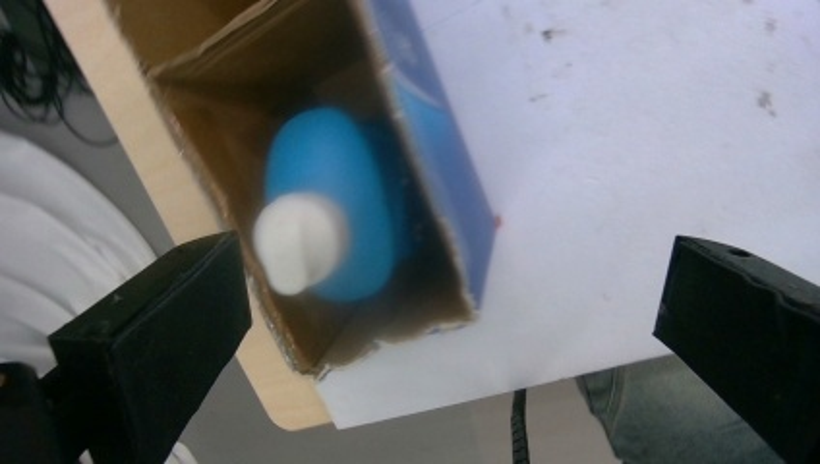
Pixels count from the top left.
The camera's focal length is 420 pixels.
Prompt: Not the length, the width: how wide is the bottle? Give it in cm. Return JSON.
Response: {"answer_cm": 6.1}

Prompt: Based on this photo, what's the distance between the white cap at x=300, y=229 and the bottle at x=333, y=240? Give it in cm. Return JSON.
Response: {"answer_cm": 1.2}

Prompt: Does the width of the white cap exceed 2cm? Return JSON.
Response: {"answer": true}

